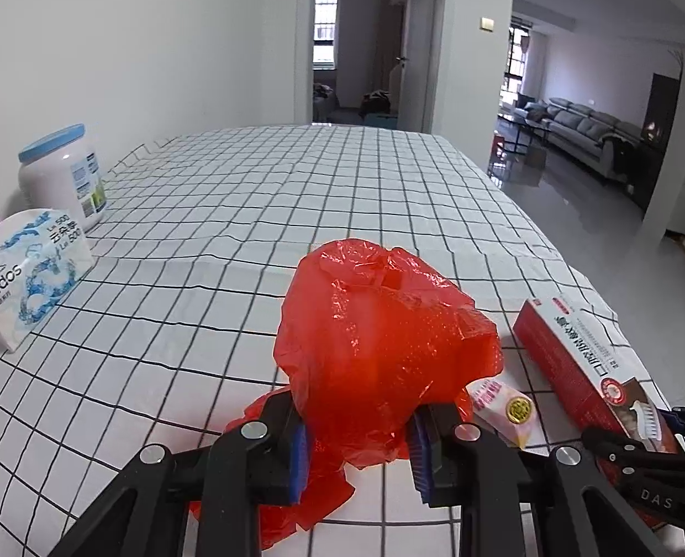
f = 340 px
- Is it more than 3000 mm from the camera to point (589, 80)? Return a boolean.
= true
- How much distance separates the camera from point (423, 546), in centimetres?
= 14
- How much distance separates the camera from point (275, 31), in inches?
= 62
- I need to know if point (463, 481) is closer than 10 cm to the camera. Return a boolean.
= true
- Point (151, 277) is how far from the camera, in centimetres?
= 33
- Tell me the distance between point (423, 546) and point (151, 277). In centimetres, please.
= 35
